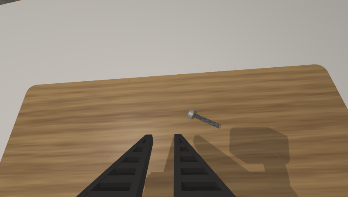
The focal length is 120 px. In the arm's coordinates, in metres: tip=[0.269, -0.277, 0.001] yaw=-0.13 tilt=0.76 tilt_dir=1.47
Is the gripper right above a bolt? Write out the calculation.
Bolt: at (202, 119)
Going straight down, the gripper lands at: (169, 139)
Offset right in the picture ≈ 0.036 m
Offset up in the picture ≈ 0.019 m
Picture right, in the arm's axes = (cos(yaw), sin(yaw)) = (cos(-0.13), sin(-0.13)) = (0.992, -0.130)
Picture up, in the arm's axes = (-sin(yaw), cos(yaw)) = (0.130, 0.992)
Move = offset right × picture right + offset up × picture up = 0.036 × (0.992, -0.130) + 0.019 × (0.130, 0.992) = (0.038, 0.014) m
Target = tip + move = (0.269, -0.277) + (0.038, 0.014) = (0.307, -0.263) m
Distance to move = √(0.038² + 0.014²) = 0.040 m
Lined up (within 0.02 m)? 0.040 ≥ 0.02, so no
